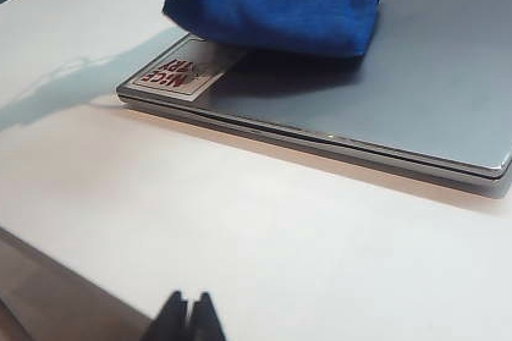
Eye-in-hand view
How far sideways must you move the gripper to be aligned with the laptop at (445,78)?
=> 13.1 centimetres to the right
Suppose you drive the end effector forward by 20 centimetres. Would you still come up short of the laptop at (445,78)? (Y/N)
=> Y
What distance along the pointing axis separates the jaws from the rag at (280,10)?
=> Around 37.7 centimetres
With respect to the gripper, is the rag at (280,10) located on the left or on the right?
=> Right
